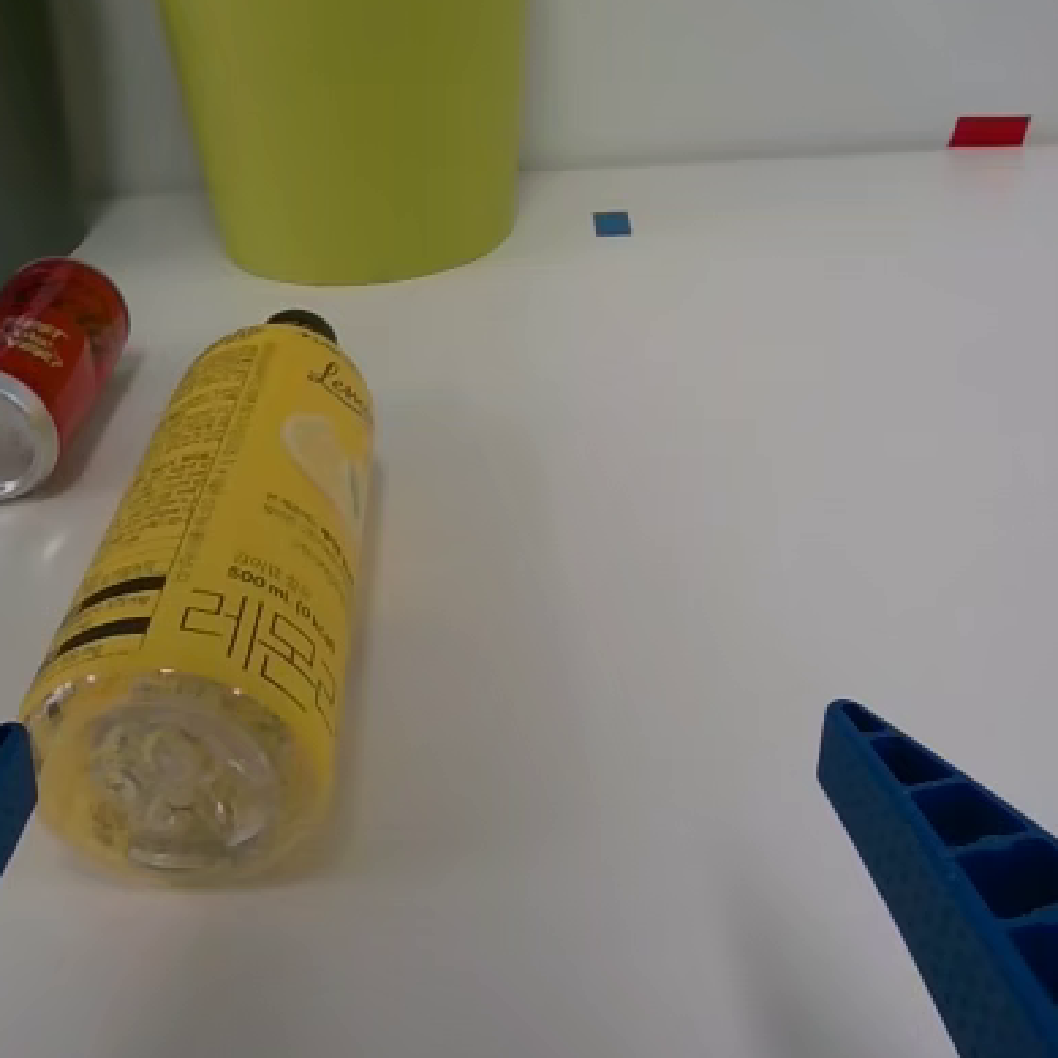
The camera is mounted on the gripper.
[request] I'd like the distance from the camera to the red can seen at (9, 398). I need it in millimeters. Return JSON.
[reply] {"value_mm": 350}
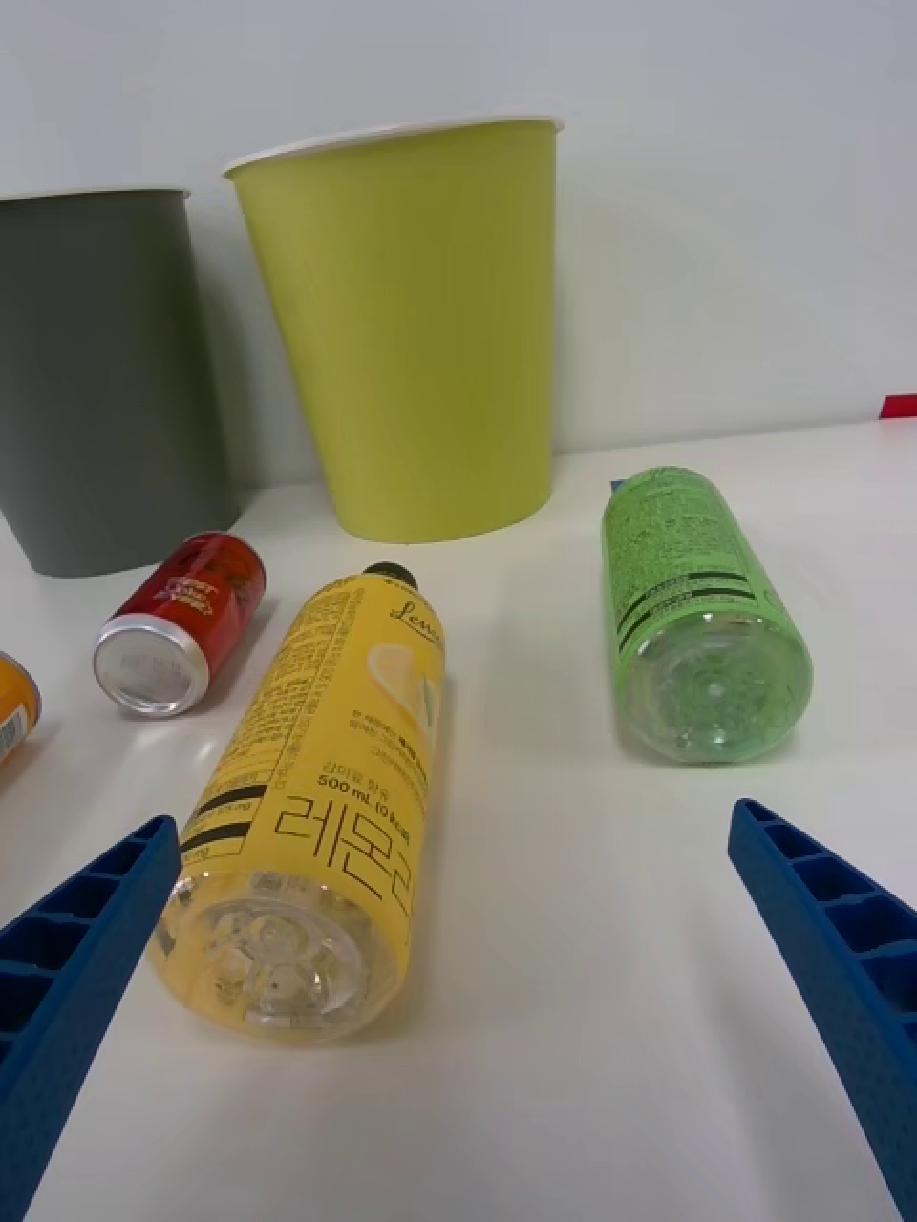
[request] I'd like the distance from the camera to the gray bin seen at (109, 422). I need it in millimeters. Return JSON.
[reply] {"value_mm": 476}
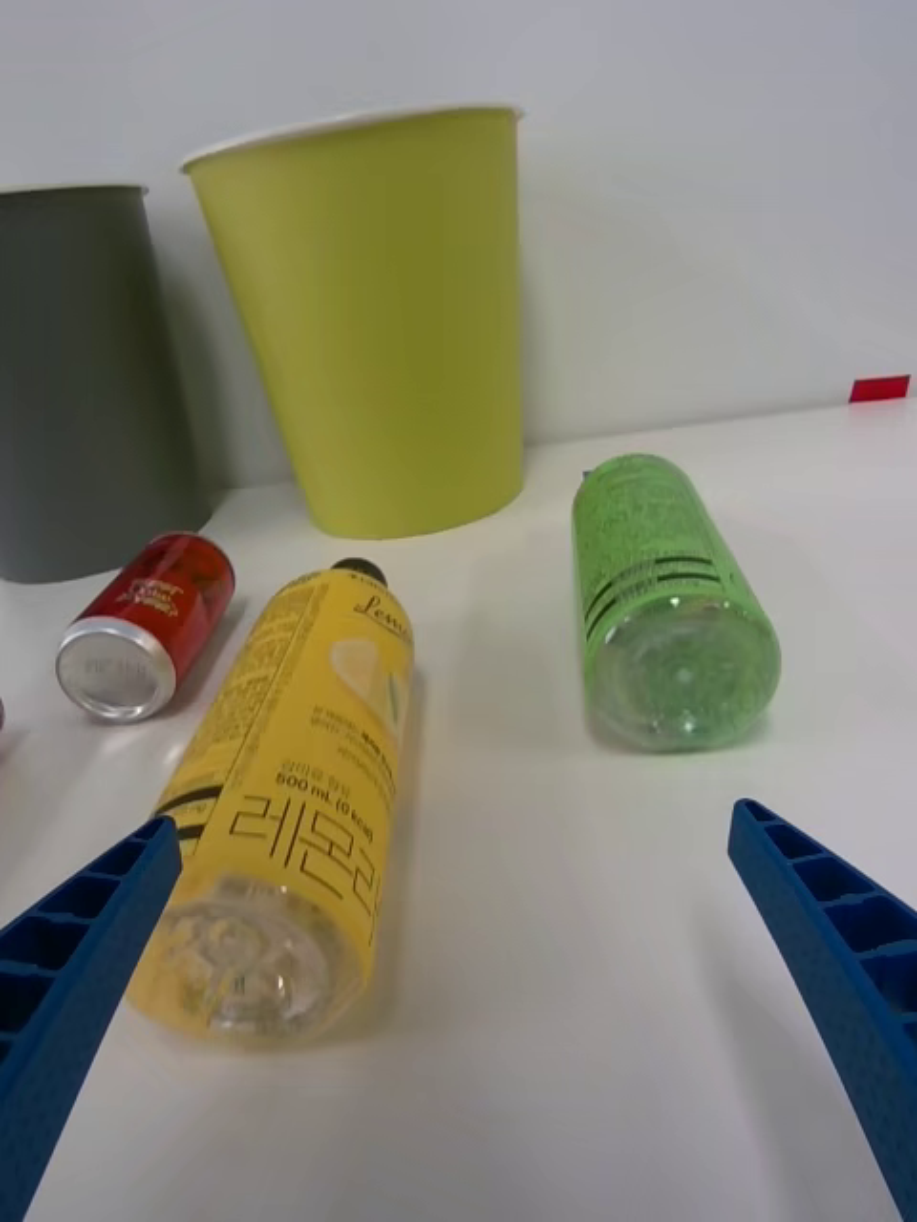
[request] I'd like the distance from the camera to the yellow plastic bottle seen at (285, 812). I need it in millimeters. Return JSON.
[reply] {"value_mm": 175}
